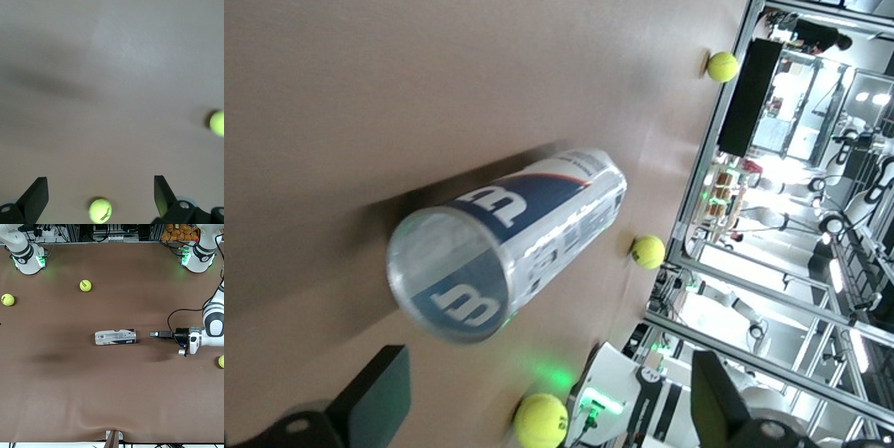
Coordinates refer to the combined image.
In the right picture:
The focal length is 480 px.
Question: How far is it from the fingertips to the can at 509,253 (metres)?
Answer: approx. 0.090 metres

